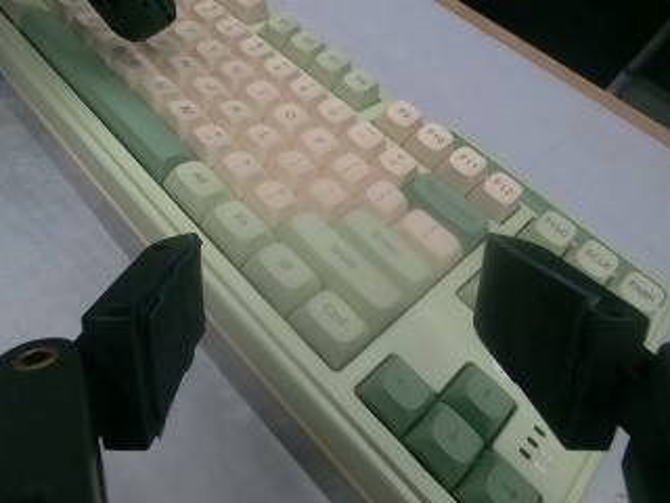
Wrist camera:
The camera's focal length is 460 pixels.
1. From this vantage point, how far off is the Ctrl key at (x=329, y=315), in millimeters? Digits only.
143
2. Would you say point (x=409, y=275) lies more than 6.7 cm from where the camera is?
Yes.
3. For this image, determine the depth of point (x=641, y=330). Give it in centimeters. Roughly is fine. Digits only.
7
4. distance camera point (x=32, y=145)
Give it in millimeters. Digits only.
186
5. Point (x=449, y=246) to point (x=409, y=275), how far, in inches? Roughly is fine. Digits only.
1
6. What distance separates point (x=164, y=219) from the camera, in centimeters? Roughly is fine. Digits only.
16
